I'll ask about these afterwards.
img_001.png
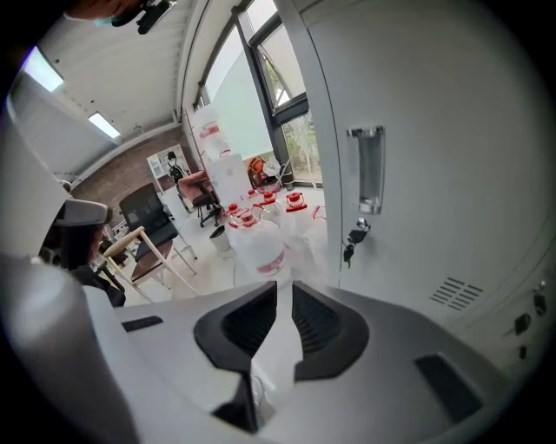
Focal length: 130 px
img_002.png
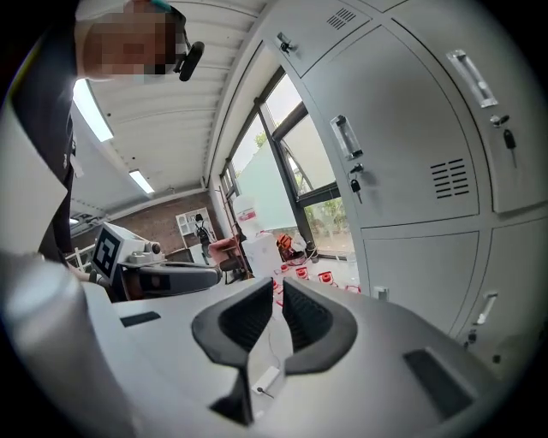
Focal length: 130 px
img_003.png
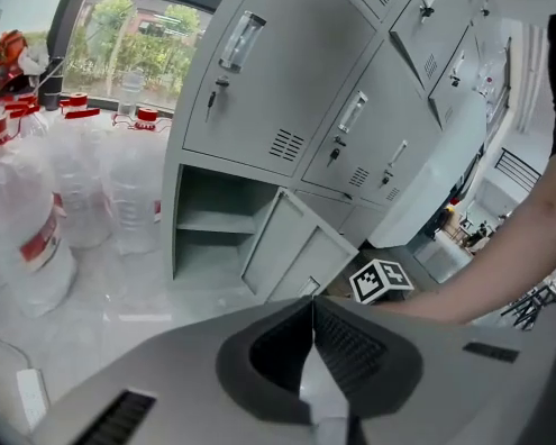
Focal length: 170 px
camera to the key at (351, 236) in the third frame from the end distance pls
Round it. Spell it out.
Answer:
Six inches
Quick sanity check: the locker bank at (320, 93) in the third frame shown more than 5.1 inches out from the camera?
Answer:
Yep
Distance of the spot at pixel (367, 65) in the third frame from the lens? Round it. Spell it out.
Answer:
Ten inches
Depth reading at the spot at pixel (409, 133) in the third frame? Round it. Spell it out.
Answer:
Seventeen inches
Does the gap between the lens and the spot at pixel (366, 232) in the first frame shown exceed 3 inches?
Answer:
Yep
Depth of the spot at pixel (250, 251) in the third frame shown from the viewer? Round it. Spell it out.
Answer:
Twenty-seven inches
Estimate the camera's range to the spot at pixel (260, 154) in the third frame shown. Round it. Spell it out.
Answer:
Fourteen inches
